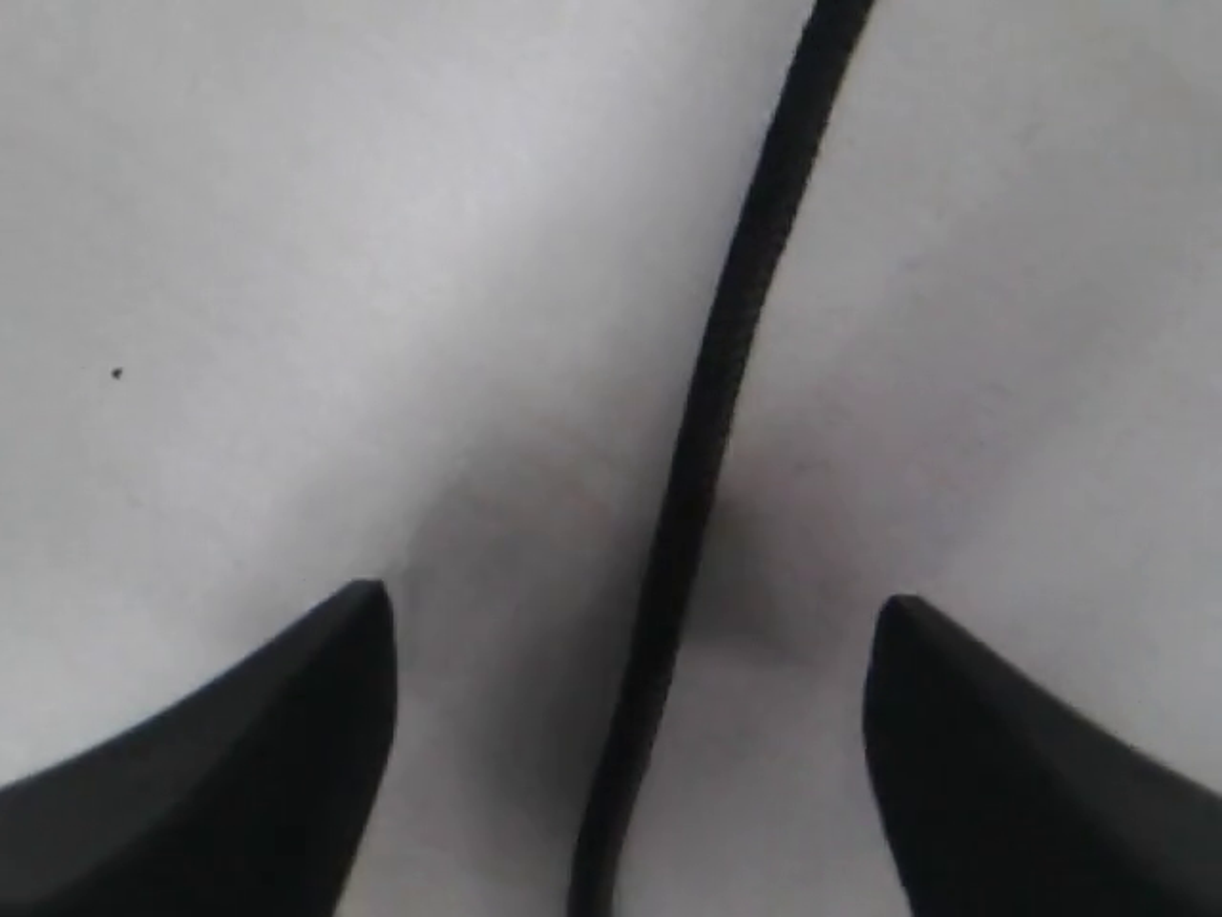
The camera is 12.4 cm above the table.
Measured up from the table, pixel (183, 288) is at 0.0 cm.
